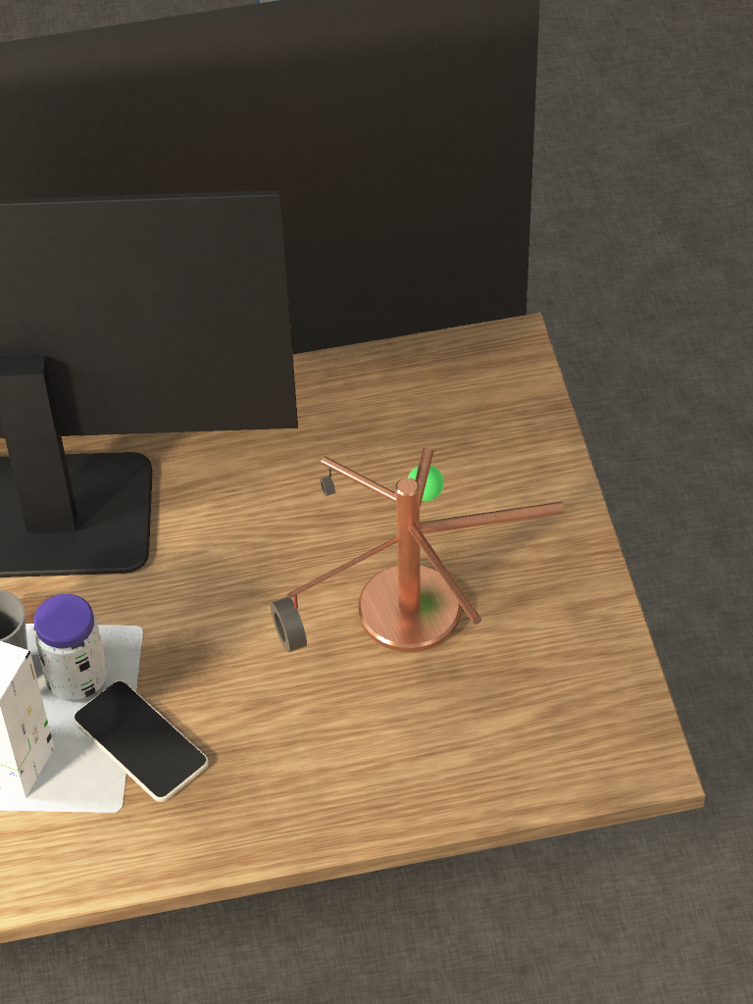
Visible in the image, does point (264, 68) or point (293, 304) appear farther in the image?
point (293, 304)

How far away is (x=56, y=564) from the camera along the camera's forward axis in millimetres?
2558

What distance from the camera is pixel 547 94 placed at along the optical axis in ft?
13.98

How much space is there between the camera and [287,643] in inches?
92.62

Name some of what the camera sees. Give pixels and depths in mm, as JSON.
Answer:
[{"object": "phone", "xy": [140, 740], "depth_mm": 2414}]

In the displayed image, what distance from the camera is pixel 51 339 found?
2370 millimetres

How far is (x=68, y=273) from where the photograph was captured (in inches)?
90.25

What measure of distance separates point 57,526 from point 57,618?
213mm

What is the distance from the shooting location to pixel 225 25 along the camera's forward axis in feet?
8.12

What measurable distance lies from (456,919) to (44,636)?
106.0 centimetres

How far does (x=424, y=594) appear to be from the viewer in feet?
8.26

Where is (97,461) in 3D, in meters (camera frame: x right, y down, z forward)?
(-0.322, -0.047, 2.648)

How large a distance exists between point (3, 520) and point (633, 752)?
760 millimetres

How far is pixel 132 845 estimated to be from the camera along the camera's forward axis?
2.35 metres

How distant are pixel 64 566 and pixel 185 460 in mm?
203

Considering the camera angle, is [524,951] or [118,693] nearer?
[118,693]

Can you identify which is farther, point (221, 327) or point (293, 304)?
point (293, 304)

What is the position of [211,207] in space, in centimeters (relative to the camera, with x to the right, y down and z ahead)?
(-16.1, -28.6, 222.6)
